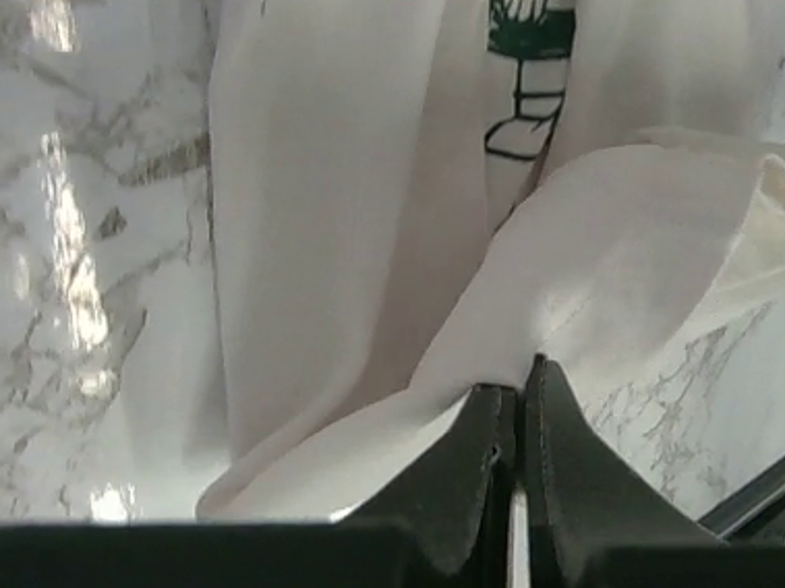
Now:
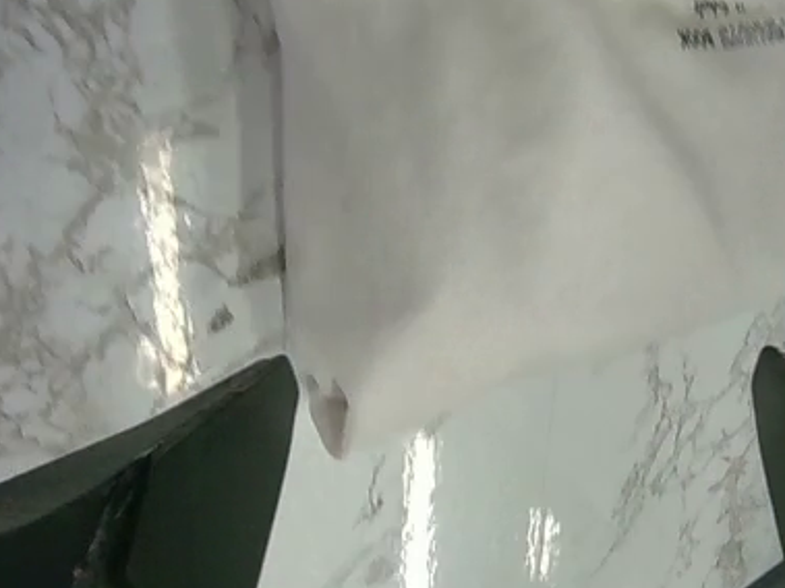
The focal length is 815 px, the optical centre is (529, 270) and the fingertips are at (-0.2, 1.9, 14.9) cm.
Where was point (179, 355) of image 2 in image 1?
[61, 263]
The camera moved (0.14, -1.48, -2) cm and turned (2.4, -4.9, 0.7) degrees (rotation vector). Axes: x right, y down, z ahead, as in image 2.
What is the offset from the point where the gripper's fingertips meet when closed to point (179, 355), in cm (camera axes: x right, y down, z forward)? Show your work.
Match in image 1: (61, 263)
Lens distortion: small
Without the rotation = (61, 263) rotated by (-2.4, 4.9, -0.7) degrees = (149, 302)
Shift in y = 302 − 355 = -53 px
Pixels from centre = 302 − 270 = 32 px
Depth = (focal length × move down − pixels from centre × move ahead) ÷ shift = (815 × (-1.48) − 32 × (-2)) ÷ (-53) = (-1206.2 − (-64)) ÷ (-53) = -1142.2 ÷ (-53) = 21.6 cm
Right of the camera = (x − centre x) × depth ÷ focal length = (179 − 529) × 21.6 ÷ 815 = -9.3 cm
Down from the camera = (y − centre y) × depth ÷ focal length = (355 − 270) × 21.6 ÷ 815 = 2.3 cm
Offset = (right, down, depth) − fingertips = (-9.3, 2.3, 21.6) − (-0.2, 1.9, 14.9) = (-9.1, 0.4, 6.7) cm
Would closing now pinch that exact spot? no
